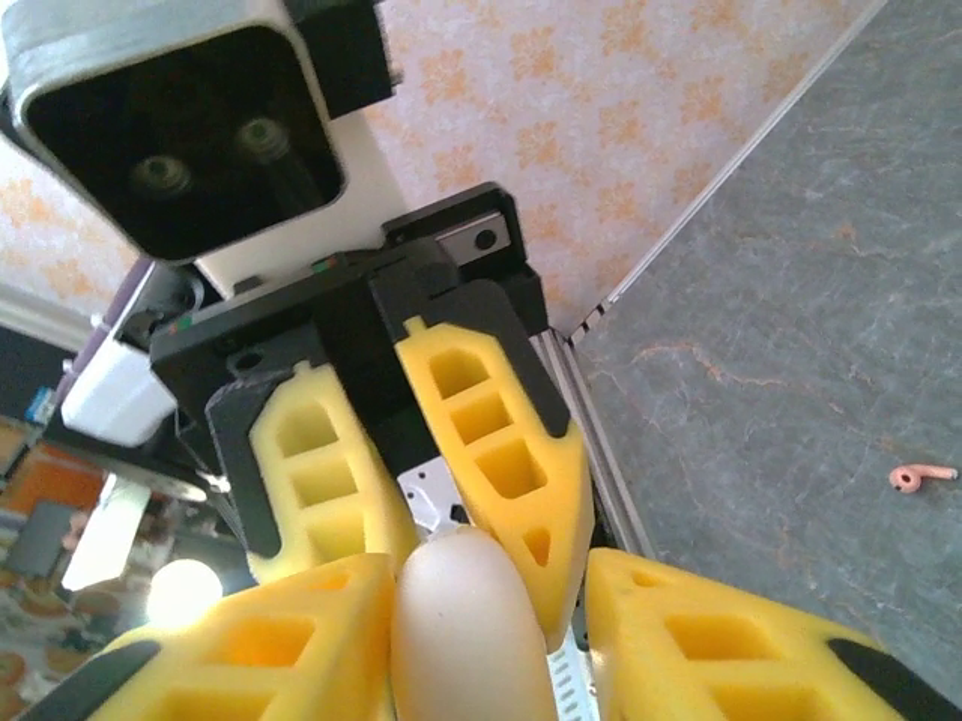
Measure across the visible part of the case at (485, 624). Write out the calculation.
Actual size: about 1.9 cm
Opposite edges: (396, 624), (537, 624)
Size in pixels = 537 - 396 = 141 px
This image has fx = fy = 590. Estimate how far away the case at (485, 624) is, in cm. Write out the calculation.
Distance = focal length * actual size / size in pixels = 590 * 1.9 / 141 = 8.0 cm
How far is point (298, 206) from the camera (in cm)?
11.6
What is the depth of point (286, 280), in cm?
13.9
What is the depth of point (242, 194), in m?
0.11
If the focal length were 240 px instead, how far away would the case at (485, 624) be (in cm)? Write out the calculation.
Distance = focal length * actual size / size in pixels = 240 * 1.9 / 141 = 3.2 cm
